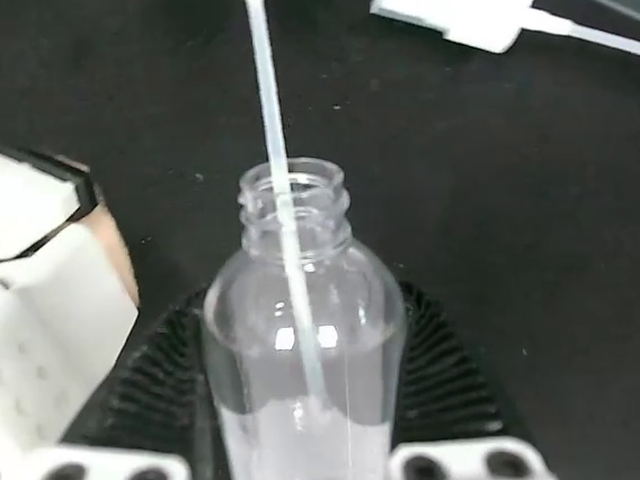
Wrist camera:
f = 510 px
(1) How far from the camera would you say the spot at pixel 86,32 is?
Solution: 16.0cm.
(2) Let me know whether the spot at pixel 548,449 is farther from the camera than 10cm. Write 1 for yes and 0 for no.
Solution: 1
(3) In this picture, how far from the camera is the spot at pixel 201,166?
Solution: 18.2cm.
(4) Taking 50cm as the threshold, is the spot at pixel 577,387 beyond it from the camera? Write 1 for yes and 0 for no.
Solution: 0
